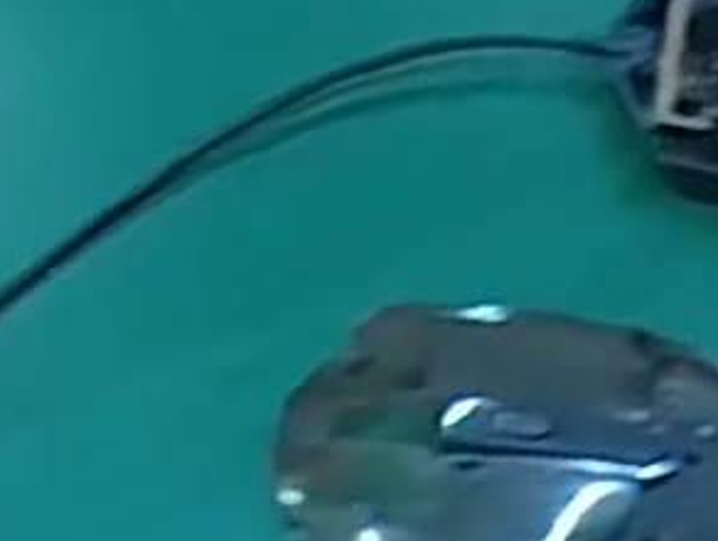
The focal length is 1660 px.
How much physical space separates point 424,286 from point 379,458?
0.05 metres

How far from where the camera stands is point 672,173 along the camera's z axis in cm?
34.2

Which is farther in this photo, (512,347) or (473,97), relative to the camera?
(473,97)

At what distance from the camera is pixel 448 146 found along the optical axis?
0.35 meters

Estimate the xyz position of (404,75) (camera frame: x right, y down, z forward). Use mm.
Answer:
(10, -42, 361)

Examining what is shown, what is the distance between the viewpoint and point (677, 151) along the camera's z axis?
0.34 meters

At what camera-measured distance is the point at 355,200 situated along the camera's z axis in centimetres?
35.0

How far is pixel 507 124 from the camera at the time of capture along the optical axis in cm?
35.1

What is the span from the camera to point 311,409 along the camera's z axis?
31.1 cm

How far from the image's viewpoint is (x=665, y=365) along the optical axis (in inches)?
11.67

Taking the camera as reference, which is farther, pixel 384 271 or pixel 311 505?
pixel 384 271

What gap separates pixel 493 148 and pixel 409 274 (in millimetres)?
32

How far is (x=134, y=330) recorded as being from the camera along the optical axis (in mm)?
336

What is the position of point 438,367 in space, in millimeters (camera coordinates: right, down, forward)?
(15, 18, 308)

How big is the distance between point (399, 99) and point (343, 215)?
0.094 ft

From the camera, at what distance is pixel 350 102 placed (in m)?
0.36

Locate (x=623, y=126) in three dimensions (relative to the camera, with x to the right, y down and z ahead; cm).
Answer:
(5.5, -3.0, 34.5)

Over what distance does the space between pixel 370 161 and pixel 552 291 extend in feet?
0.16

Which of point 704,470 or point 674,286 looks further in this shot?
point 674,286

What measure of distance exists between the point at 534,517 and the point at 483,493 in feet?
0.04

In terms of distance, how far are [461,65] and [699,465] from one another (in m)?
0.11
